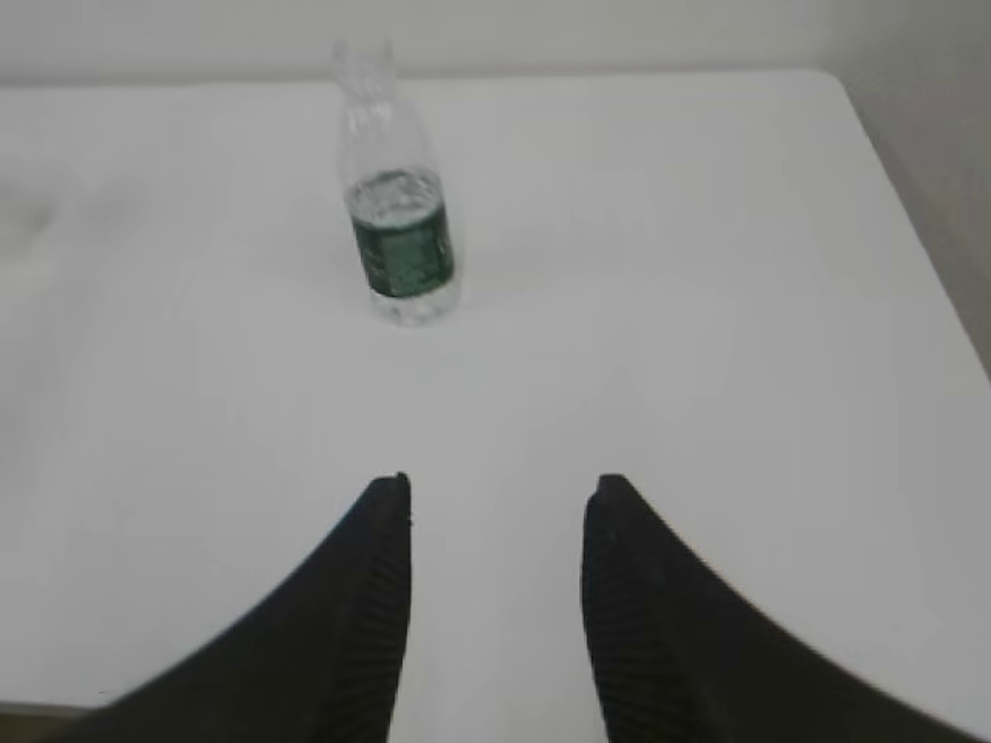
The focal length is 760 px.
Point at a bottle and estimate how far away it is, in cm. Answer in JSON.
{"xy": [394, 194], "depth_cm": 43.9}
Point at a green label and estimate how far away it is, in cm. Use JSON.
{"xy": [408, 259], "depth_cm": 45.8}
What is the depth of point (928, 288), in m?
0.493
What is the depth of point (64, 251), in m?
0.565
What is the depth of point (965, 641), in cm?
34.1
